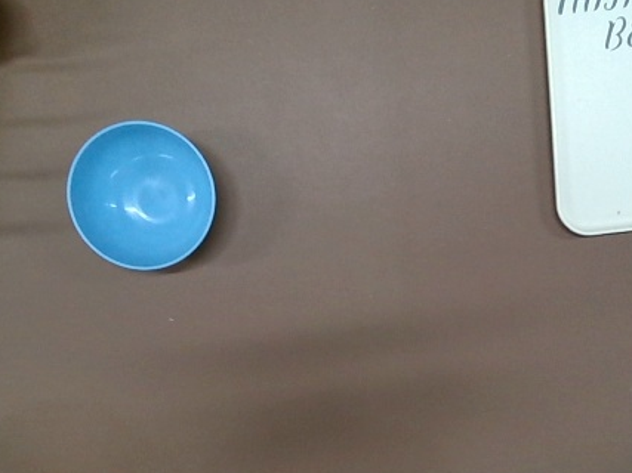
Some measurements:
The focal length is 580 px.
Distance of the spot at (x=452, y=305) from camera < 40 centimetres? Write 1 for yes and 0 for no. Answer: 0
Kindly provide the distance between the spot at (x=278, y=416) and the spot at (x=478, y=432). Roughly is fine. Answer: The spot at (x=278, y=416) and the spot at (x=478, y=432) sit about 21 centimetres from each other.
Find the depth of the spot at (x=459, y=382). Roughly is fine. Answer: The camera depth at the spot at (x=459, y=382) is 58 centimetres.
What's the camera's distance to the spot at (x=212, y=163)? Roughly is fine. Answer: From the lens, the spot at (x=212, y=163) is about 58 centimetres away.
Checking: how far is the spot at (x=284, y=141) from my camera right now? Roughly is fine. Answer: The camera depth at the spot at (x=284, y=141) is 58 centimetres.
distance camera the spot at (x=376, y=392)
Roughly is fine. Answer: The estimated depth of the spot at (x=376, y=392) from the camera is 58 centimetres.
